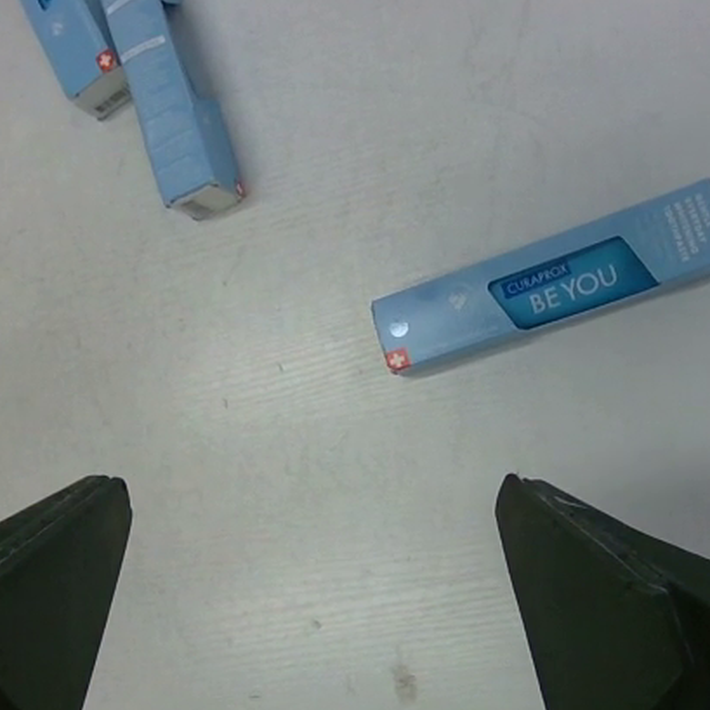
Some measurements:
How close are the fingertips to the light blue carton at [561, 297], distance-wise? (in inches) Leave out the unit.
8.3
